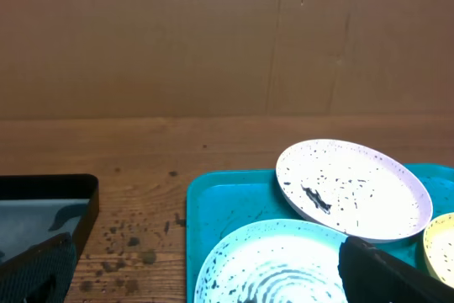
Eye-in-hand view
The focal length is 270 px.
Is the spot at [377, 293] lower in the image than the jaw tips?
yes
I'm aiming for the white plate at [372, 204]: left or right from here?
right
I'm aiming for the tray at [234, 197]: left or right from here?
right
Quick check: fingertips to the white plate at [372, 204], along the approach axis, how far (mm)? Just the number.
208
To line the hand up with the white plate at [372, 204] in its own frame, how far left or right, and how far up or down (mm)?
208 right, 139 down
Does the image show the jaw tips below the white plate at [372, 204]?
yes
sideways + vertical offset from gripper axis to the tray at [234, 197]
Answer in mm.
36 right, 145 down
